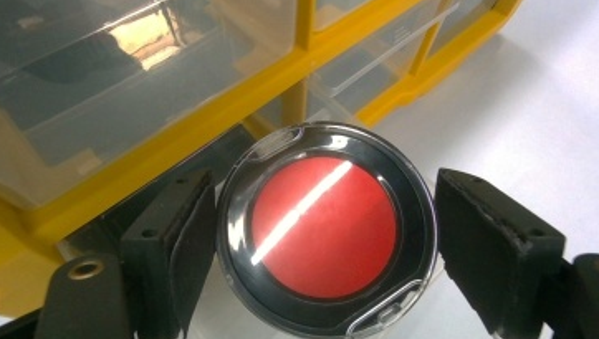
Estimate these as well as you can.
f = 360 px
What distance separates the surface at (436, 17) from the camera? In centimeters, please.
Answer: 20.5 centimeters
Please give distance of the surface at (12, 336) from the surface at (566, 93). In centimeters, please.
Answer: 38.6 centimeters
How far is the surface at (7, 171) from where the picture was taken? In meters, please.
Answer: 0.096 meters
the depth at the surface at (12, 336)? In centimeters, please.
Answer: 5.7 centimeters
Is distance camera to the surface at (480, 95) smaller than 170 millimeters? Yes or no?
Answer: No
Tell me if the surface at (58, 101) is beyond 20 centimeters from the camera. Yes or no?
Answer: No
